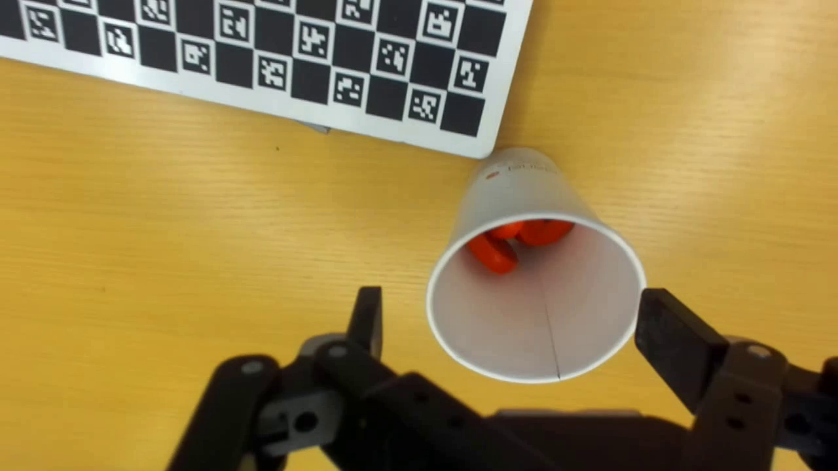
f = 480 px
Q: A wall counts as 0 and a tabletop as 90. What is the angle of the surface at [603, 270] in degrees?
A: 6
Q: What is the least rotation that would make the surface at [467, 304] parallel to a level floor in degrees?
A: 87
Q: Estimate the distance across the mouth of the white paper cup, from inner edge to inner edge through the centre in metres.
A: 0.08
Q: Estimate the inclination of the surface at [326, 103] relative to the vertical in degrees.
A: 86
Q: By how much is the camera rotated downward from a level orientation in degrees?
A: 59
